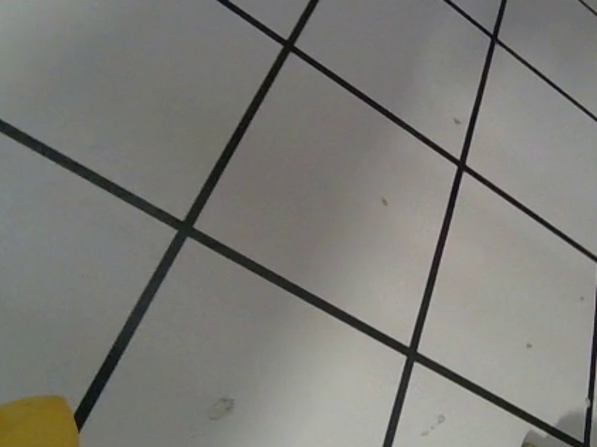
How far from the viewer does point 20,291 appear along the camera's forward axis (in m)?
0.17

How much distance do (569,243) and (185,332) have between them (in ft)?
0.67

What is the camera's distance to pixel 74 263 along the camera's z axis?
178mm

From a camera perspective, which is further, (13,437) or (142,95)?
(142,95)

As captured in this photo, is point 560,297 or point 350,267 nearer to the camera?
point 350,267

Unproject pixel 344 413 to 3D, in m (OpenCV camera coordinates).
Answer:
(0.017, 0.067, 0.198)

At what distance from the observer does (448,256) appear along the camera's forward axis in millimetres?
244

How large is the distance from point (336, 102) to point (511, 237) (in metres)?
0.11

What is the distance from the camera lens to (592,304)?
27.5 cm

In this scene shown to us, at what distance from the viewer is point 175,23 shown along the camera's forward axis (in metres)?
0.23

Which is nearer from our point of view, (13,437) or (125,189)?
(13,437)

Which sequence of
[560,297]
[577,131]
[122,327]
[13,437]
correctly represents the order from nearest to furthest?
1. [13,437]
2. [122,327]
3. [560,297]
4. [577,131]

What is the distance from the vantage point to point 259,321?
197mm

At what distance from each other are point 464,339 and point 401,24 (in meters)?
0.16

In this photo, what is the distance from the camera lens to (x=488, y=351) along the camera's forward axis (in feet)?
0.77

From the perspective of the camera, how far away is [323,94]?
246 mm

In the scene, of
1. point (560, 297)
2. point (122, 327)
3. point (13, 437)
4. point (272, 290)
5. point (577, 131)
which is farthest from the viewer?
point (577, 131)

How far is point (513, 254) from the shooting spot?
262mm

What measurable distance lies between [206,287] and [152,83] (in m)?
0.08

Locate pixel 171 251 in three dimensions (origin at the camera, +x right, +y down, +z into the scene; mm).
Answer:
(-42, 9, 192)

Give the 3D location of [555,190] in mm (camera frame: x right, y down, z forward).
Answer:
(139, -18, 294)

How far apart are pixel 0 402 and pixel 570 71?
34.4 cm

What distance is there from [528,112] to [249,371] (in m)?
0.22
